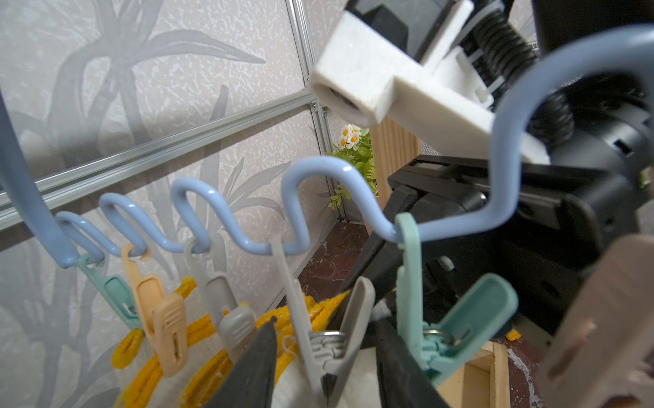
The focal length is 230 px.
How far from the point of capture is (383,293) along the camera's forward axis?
0.337 ft

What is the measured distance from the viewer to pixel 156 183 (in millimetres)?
356

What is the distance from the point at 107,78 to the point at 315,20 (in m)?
0.475

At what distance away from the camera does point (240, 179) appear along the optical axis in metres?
0.490

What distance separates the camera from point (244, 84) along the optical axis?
485 mm

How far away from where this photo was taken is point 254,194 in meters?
0.525

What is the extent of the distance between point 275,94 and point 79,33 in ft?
1.101

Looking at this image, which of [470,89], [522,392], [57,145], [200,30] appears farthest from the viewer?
[200,30]

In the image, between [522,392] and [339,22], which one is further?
[522,392]

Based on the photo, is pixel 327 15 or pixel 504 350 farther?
pixel 327 15

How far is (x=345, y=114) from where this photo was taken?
0.103 meters

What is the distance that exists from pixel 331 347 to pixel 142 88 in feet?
1.383

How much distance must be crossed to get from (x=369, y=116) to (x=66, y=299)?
411mm

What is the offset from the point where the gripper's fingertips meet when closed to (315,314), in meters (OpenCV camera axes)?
(-0.005, -0.001, 0.013)

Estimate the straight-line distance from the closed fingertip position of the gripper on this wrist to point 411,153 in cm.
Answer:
18.4

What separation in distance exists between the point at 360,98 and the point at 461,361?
96 millimetres

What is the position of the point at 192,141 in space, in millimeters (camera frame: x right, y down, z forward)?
(-211, -92, 363)

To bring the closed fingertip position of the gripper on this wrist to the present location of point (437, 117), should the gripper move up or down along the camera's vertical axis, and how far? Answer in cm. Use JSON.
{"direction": "up", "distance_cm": 8.1}

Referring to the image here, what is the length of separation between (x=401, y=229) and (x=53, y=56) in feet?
1.384

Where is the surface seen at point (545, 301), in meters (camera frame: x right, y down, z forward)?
(0.081, 0.034, 0.084)

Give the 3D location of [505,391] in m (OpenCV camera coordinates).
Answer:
(0.220, 0.217, 0.280)

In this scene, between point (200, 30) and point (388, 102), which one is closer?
point (388, 102)

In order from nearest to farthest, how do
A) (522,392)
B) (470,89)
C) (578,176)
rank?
(578,176) < (470,89) < (522,392)

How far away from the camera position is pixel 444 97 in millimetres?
77

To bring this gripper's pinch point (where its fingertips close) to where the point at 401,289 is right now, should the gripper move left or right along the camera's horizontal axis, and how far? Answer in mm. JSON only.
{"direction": "right", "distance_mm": 25}

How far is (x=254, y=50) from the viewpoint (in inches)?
19.81

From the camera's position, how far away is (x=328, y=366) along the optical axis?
92 mm
